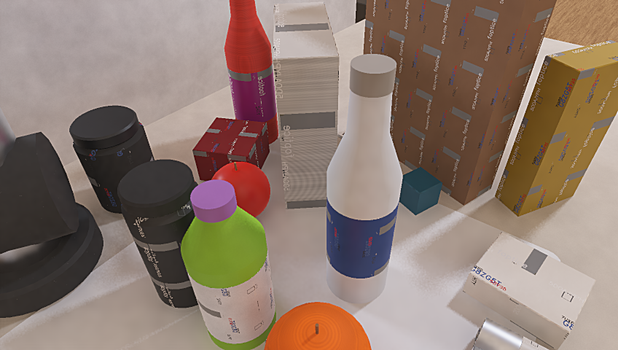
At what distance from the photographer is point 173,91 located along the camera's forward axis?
0.812m

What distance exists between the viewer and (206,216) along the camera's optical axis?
0.905ft

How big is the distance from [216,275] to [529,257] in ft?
0.970

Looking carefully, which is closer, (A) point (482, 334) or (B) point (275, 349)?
(B) point (275, 349)

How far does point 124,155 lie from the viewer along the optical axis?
1.459 ft

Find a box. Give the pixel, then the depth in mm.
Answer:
[305, 100], 400 mm

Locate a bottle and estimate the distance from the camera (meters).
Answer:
[364, 186], 0.302 meters

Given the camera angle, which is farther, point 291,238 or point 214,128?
point 214,128

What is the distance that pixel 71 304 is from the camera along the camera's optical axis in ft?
1.314

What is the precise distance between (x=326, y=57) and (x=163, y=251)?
0.220 meters

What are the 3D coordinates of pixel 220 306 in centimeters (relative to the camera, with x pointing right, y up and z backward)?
(-6.8, -10.1, -31.4)

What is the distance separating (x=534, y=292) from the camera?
365mm

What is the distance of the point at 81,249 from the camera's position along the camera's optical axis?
0.410 metres

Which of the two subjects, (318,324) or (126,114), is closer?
(318,324)

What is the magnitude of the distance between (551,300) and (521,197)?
13.7 cm

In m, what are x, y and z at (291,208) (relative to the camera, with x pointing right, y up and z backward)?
(-0.021, -0.040, -0.493)

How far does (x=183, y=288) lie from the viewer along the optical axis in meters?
0.369

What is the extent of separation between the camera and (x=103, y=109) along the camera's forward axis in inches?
18.45

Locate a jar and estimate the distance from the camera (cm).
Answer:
(161, 224), 31.7 cm

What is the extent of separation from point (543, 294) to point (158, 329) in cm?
34.8
